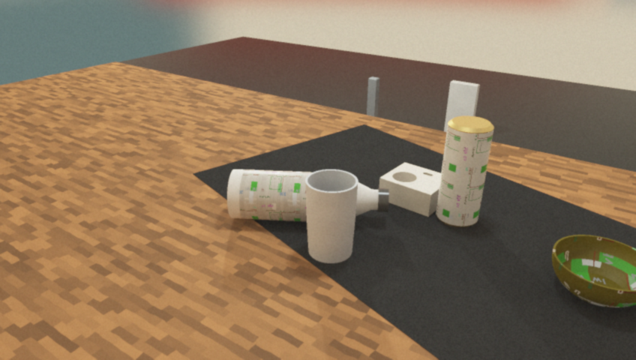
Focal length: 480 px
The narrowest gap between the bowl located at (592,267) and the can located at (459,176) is 0.106 m.
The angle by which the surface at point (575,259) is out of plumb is 39°.
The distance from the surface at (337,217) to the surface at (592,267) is 0.287 m.
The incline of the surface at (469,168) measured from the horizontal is 90°.
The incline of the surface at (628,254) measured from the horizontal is 82°.
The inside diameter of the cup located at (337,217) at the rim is 0.053 m.
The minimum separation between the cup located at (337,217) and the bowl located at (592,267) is 0.210 m.
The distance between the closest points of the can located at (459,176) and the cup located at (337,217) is 0.128 m.
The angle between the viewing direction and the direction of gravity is 64°.
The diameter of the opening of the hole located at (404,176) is 0.034 m.
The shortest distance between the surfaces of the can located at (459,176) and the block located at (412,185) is 0.004 m.
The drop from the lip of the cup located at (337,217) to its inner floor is 0.087 m.
